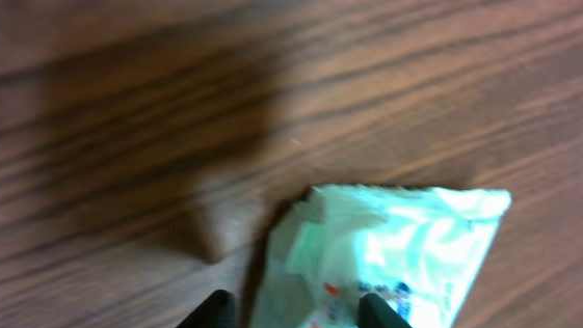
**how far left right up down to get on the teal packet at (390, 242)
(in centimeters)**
right: 2.7 centimeters and up: 1.4 centimeters

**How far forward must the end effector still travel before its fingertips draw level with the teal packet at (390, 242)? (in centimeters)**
1.2 centimeters

